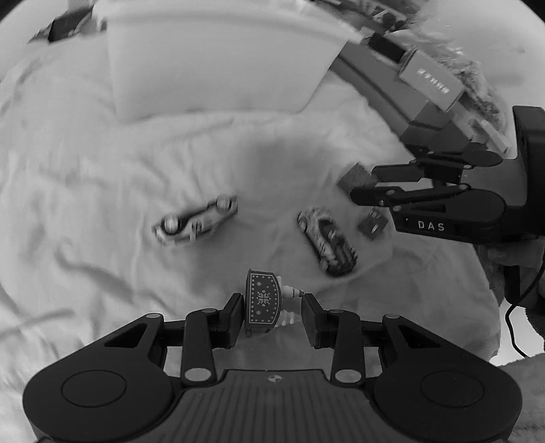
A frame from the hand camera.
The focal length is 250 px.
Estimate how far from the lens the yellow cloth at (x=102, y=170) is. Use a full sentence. From the lens, the yellow cloth at (x=102, y=170) is about 176 mm away.
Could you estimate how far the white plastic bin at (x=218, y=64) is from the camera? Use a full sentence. The estimated depth of the white plastic bin at (x=218, y=64) from the camera is 200 mm.
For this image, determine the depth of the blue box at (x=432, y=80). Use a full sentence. The camera sees the blue box at (x=432, y=80) at a depth of 276 mm.
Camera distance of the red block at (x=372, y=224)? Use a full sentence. The camera depth at the red block at (x=372, y=224) is 225 mm.
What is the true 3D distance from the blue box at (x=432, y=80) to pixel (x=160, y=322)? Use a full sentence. The vector from the blue box at (x=432, y=80) to pixel (x=160, y=322) has a length of 448 mm.
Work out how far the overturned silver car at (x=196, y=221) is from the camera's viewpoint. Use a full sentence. From where the picture was taken, the overturned silver car at (x=196, y=221) is about 164 mm away.
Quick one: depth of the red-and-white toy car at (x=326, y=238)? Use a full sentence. The distance from the camera to the red-and-white toy car at (x=326, y=238) is 198 mm.
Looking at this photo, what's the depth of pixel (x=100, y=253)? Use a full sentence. In this image, the depth of pixel (x=100, y=253) is roughly 150 mm.
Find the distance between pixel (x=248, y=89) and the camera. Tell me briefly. Pixel (x=248, y=89) lies at roughly 245 mm from the camera.
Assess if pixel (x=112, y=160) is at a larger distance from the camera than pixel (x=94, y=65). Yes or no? No
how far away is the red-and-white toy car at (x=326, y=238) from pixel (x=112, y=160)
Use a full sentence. The estimated distance from the red-and-white toy car at (x=326, y=238) to pixel (x=112, y=160) is 196 mm.
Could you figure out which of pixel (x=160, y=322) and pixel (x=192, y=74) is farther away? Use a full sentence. Ranking pixel (x=160, y=322) and pixel (x=192, y=74) by depth, the farther comes out as pixel (x=192, y=74).
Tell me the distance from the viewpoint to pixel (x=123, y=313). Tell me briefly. Pixel (x=123, y=313) lies at roughly 136 mm from the camera.
